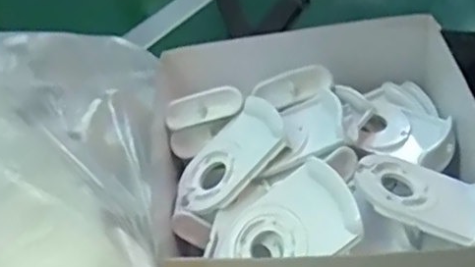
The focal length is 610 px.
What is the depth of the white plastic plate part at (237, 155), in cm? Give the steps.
Edge pixels: (276, 109), (186, 210)
Real size: about 8.8 cm
Size in pixels = sqrt((276 - 186)^2 + (210 - 109)^2) = 135 px
Depth = focal length * real size / size in pixels = 610 * 8.8 / 135 = 39.8 cm
